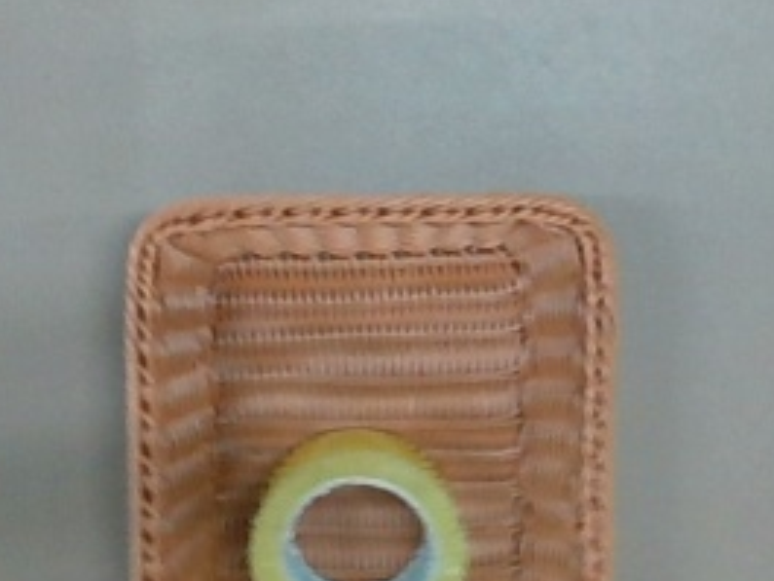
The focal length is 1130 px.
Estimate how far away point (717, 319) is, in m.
0.628
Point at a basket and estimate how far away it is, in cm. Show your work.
Location: (433, 319)
Edge pixels: (135, 527), (608, 521)
Size in the image = √((608 − 135)² + (527 − 521)²) = 473 px
Real size ≈ 24.0 cm
Distance = focal length × real size ÷ size in the image = 1130 × 24.0 ÷ 473 = 57.3 cm
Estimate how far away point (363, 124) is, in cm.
61.3
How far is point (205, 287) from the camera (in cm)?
60.5
